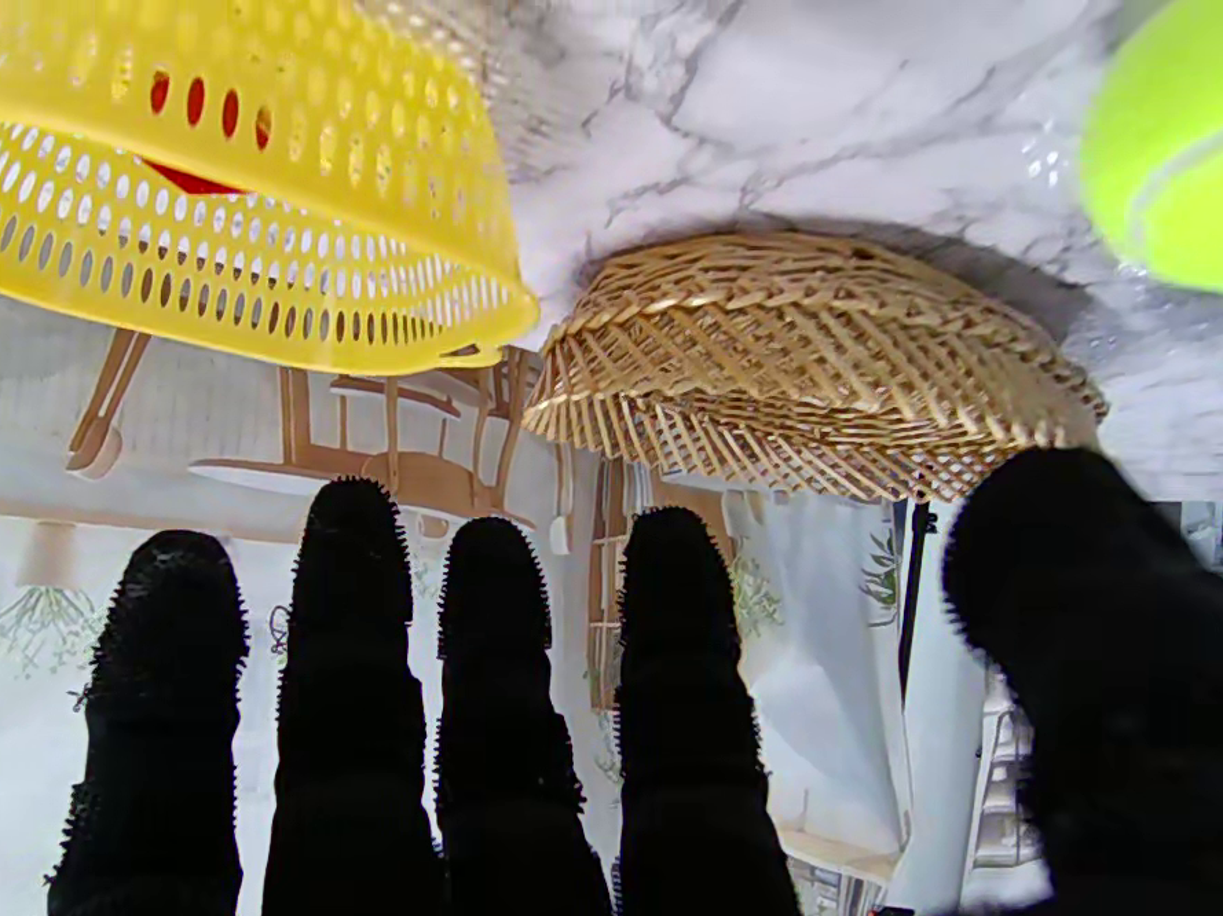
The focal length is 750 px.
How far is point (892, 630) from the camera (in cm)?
138.3
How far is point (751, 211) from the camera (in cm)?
28.2
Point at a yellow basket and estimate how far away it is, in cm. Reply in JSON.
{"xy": [337, 270], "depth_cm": 30.3}
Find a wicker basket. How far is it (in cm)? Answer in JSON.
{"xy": [783, 362], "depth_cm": 27.3}
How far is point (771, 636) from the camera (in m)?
1.18
